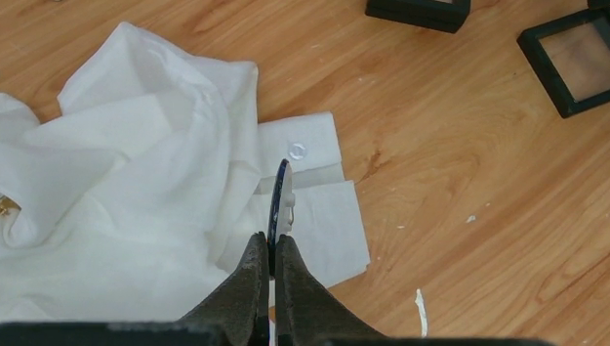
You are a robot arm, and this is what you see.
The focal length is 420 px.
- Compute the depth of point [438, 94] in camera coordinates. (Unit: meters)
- 0.304 metres
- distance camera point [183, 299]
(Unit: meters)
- 0.214 metres
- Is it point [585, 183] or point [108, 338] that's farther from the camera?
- Point [585, 183]
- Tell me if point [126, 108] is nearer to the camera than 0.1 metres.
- No
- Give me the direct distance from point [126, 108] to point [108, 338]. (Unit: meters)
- 0.246 metres
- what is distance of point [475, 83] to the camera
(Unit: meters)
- 0.309 metres
